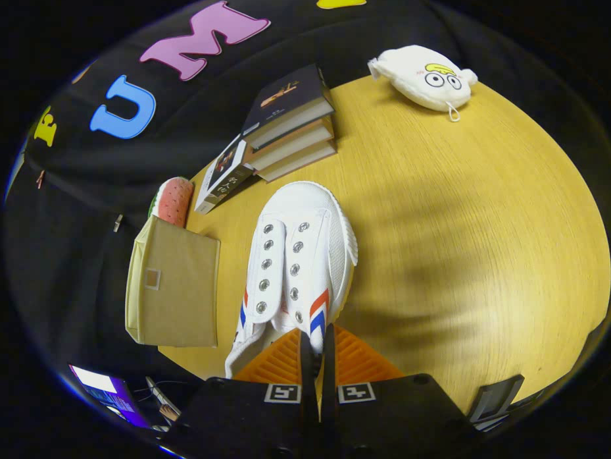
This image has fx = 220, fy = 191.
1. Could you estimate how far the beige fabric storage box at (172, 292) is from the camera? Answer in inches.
About 13.3 inches.
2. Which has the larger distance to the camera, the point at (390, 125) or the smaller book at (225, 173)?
I think the smaller book at (225, 173).
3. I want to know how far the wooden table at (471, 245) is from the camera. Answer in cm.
Around 18.0 centimeters.
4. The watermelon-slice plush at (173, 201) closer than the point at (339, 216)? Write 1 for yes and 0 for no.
0
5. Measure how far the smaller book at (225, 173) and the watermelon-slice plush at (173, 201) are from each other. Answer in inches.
roughly 13.5 inches
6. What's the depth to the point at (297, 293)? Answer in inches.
I'd say 5.4 inches.
